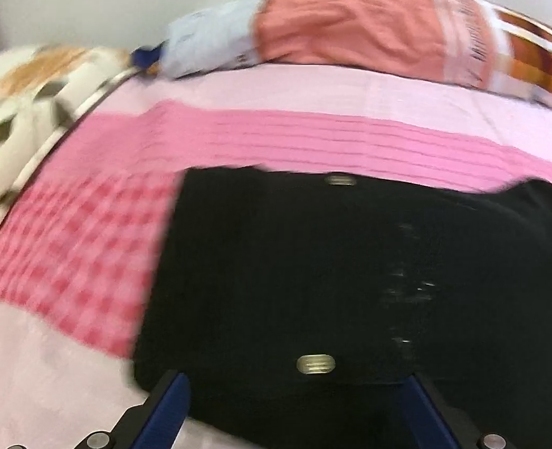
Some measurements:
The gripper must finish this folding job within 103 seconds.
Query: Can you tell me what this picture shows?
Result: A black cloth item lies on a pink striped and checked sheet, with colourful fabrics behind it and parts of a gripper at the bottom edge.
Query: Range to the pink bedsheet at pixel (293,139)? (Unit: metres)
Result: 0.317 meters
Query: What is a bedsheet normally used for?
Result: Covering a mattress.
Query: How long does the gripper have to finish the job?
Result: It has 103 seconds to finish the job.
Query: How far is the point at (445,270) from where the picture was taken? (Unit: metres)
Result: 0.169 meters
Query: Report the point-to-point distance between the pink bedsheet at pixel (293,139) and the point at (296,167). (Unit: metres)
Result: 0.046 meters
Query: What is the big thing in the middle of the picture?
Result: It is a piece of black fabric with shiny metal-looking spots on it.
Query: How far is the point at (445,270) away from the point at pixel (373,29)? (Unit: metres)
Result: 0.386 meters
